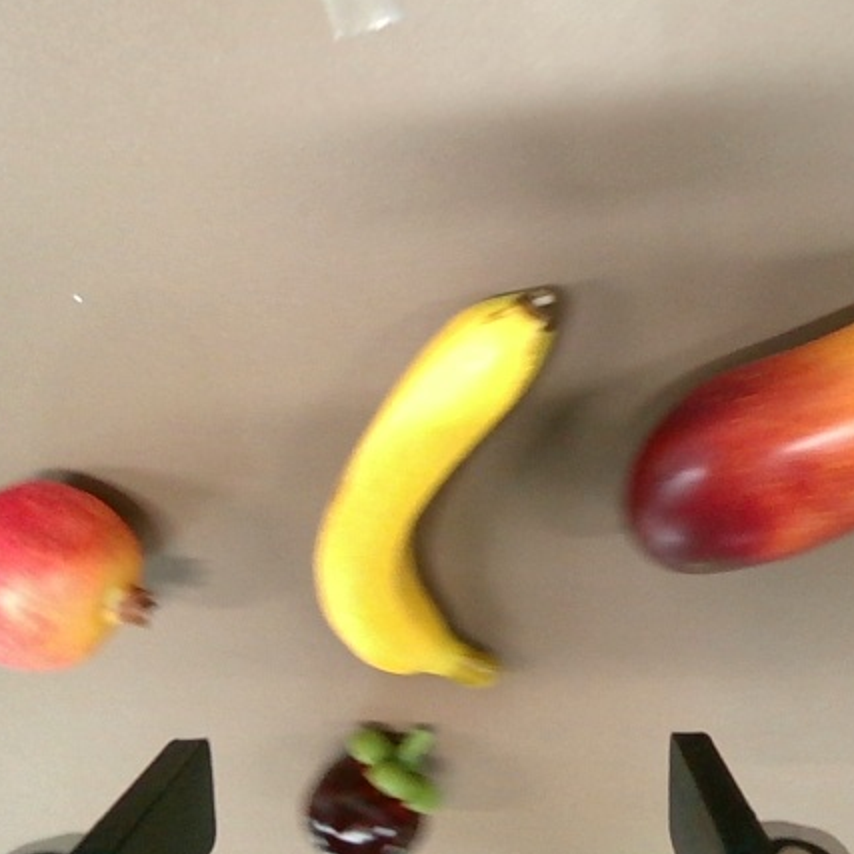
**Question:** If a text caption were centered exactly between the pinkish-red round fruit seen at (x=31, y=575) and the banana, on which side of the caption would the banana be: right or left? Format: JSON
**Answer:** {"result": "right"}

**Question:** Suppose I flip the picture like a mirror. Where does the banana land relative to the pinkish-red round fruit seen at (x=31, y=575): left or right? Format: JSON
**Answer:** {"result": "left"}

